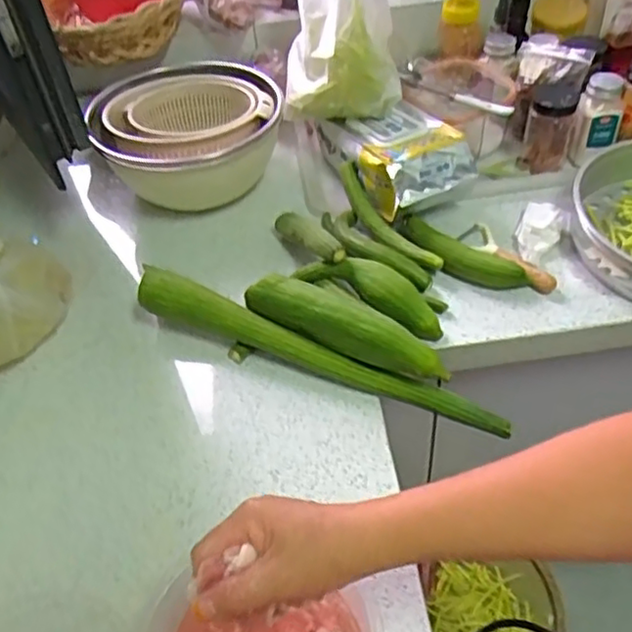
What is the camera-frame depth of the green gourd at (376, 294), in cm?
75.2
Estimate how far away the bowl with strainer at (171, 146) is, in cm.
90.4
